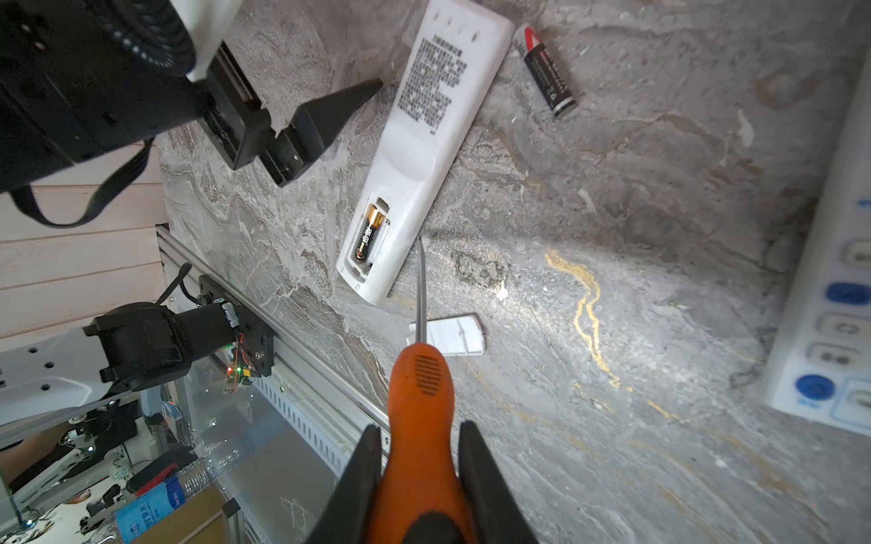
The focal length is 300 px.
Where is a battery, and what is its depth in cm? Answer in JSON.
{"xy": [373, 220], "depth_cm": 21.0}
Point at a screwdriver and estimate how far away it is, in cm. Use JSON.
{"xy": [418, 505], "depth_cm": 6.0}
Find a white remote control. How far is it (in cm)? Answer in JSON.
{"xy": [464, 36], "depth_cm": 15.1}
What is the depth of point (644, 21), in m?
0.122
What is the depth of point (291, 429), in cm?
40.4
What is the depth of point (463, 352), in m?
0.207
